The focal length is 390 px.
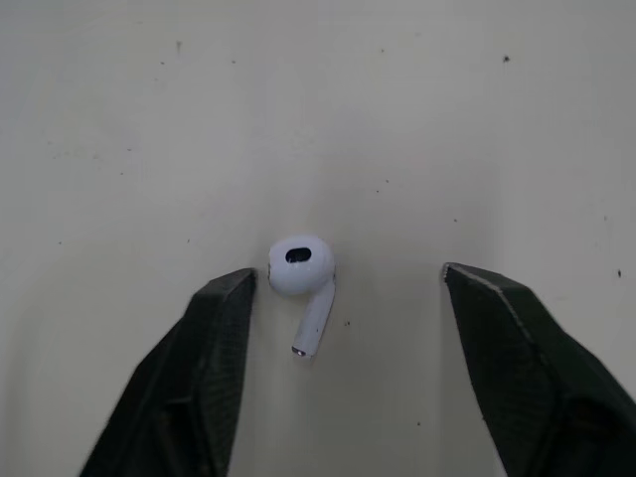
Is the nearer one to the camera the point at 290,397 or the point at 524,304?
the point at 524,304

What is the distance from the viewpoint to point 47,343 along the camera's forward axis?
102mm

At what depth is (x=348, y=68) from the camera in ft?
0.335

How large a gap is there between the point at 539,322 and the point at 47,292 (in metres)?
0.117

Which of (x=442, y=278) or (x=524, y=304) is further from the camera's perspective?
(x=442, y=278)

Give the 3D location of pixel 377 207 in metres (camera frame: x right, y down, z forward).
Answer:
(0.015, -0.009, 0.102)

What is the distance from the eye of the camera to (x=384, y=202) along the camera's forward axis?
0.102 metres

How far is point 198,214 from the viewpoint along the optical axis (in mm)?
101

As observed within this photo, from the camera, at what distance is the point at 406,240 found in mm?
102

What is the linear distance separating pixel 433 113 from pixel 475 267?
4.2 centimetres

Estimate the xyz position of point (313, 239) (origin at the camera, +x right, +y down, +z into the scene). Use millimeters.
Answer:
(-1, 0, 100)

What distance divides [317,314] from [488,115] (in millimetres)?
69

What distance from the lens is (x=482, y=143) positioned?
0.337 ft

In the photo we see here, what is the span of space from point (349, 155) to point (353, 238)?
2.2 cm

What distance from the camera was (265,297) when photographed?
3.98 inches

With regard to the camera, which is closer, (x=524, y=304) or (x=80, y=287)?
(x=524, y=304)

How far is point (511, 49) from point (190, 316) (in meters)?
0.106

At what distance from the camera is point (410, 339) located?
0.102 meters

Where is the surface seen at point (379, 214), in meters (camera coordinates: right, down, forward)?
(0.016, -0.007, 0.102)

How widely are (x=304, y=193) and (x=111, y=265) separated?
0.179 ft

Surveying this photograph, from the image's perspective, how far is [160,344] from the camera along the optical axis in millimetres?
74
